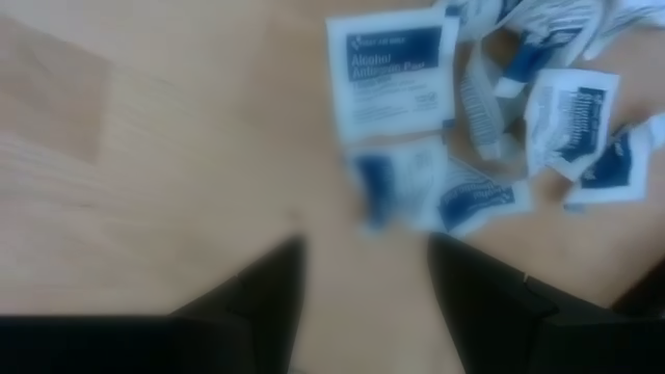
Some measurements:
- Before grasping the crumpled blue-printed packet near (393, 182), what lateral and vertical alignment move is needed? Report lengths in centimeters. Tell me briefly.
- You'd go 1.4 cm right and 0.8 cm up.
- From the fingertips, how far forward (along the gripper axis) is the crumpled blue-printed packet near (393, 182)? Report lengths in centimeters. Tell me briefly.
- Around 3.9 cm to go.
